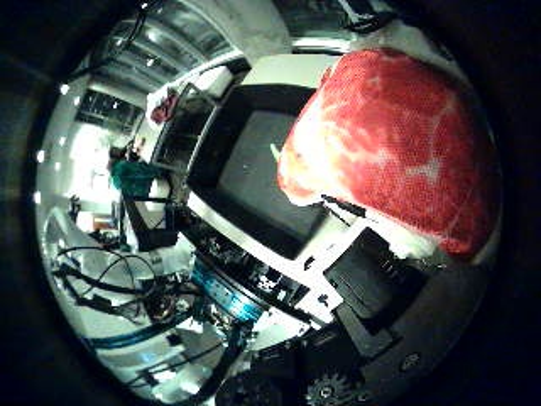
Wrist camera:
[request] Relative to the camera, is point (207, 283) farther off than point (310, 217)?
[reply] Yes
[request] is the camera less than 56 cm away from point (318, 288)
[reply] Yes
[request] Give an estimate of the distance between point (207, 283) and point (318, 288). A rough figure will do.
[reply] 41 cm
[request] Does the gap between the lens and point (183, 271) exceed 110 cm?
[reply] No
